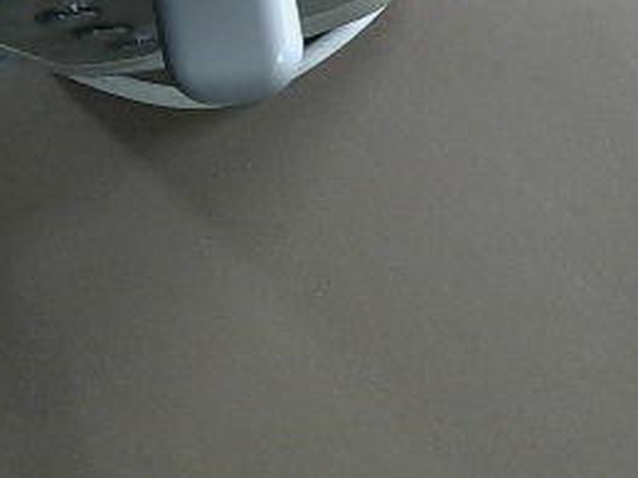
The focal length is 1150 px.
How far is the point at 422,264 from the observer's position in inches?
13.75

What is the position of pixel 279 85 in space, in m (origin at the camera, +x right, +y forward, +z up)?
(-0.007, 0.224, 0.030)

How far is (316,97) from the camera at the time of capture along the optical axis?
35.5 centimetres

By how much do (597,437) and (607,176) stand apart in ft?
0.260

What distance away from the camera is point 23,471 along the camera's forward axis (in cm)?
37.1

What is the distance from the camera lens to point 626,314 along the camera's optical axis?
0.338 meters

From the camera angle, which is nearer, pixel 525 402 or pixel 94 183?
pixel 525 402

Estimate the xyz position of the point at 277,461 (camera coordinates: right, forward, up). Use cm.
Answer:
(-1.2, 35.7, -6.8)

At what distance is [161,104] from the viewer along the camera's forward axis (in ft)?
1.178

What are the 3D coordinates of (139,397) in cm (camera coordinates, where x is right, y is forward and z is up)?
(-5.5, 36.4, -4.9)

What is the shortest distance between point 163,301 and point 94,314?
0.022 meters

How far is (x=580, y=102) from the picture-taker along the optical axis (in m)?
0.341

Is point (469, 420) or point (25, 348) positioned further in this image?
point (25, 348)

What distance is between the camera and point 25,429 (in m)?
0.370

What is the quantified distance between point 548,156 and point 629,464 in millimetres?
96

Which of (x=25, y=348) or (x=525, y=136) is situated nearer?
(x=525, y=136)

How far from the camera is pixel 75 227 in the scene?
0.368 meters

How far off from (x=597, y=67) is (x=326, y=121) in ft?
0.277

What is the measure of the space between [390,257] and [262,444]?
0.070m

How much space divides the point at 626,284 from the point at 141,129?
157 mm

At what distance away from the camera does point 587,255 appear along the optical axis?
13.40 inches
